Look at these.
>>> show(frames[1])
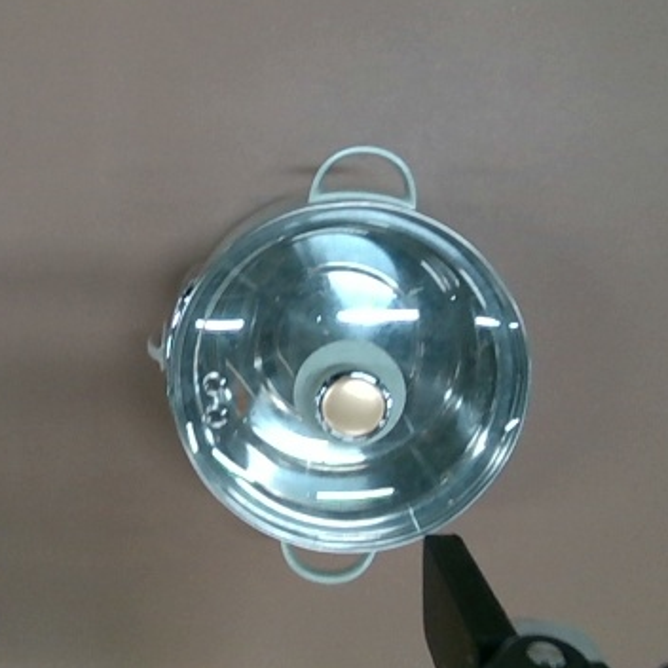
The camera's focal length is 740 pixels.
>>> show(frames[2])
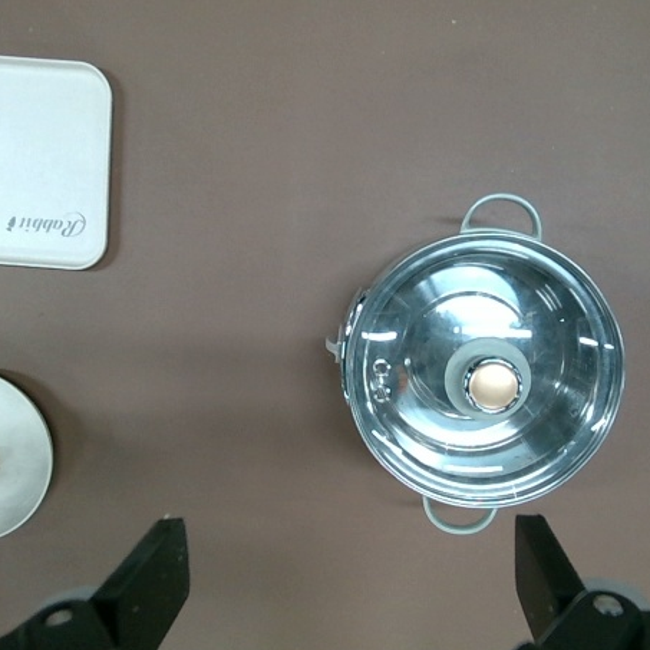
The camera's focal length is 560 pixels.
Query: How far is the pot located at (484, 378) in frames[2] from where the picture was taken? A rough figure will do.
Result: About 43 centimetres from the camera.
